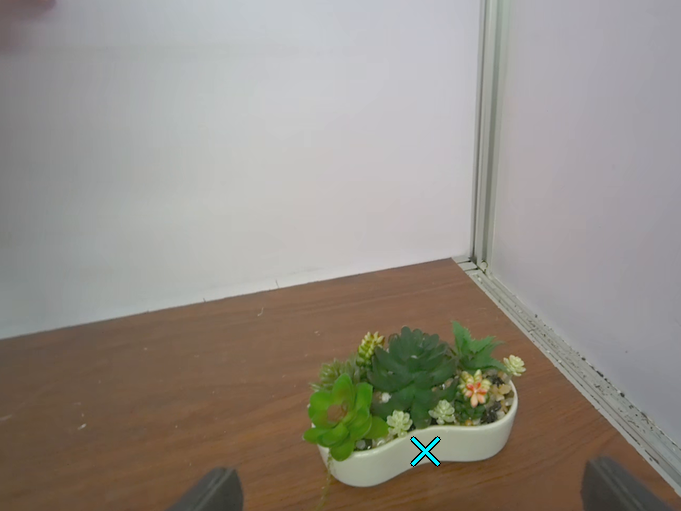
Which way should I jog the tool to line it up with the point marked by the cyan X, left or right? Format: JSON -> {"value": "right"}
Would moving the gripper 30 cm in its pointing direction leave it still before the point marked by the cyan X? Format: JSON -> {"value": false}
